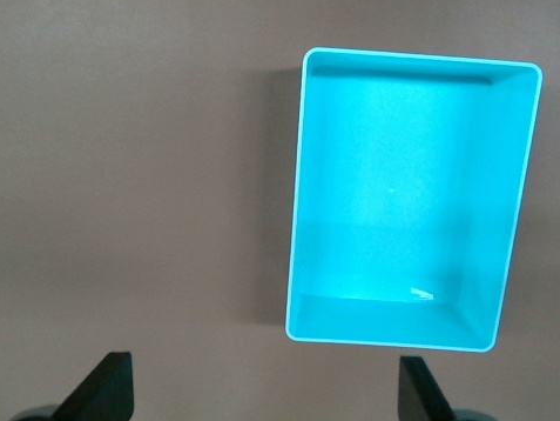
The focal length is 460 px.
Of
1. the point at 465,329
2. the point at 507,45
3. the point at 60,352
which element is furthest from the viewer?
the point at 60,352

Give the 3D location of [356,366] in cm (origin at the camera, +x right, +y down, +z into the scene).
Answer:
(10.6, 21.5, 63.1)

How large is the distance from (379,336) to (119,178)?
0.375m

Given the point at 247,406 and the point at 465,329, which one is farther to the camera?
the point at 247,406

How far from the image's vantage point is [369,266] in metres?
0.597

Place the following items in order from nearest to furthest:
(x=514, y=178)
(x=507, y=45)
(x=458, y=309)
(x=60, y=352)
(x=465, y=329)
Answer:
(x=514, y=178)
(x=507, y=45)
(x=465, y=329)
(x=458, y=309)
(x=60, y=352)

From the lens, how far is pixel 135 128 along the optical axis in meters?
0.566

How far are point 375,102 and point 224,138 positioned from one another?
189mm

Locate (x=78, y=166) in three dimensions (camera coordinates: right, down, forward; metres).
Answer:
(-0.254, -0.056, 0.581)

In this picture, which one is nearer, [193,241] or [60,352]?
[193,241]

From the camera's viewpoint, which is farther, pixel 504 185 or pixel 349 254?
pixel 349 254

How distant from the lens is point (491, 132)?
530 mm

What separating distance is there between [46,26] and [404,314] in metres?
0.561

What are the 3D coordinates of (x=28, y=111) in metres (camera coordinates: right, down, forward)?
(-0.310, -0.123, 0.567)

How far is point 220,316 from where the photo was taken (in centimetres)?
62.4

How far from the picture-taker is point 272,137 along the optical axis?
559mm

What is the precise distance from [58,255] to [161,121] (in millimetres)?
230

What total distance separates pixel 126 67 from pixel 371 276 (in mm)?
405

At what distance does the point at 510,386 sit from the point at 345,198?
35.8 cm

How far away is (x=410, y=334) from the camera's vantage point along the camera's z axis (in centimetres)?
53.6

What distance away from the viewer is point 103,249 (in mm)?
608

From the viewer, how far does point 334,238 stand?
590 millimetres

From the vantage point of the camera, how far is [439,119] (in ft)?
1.784
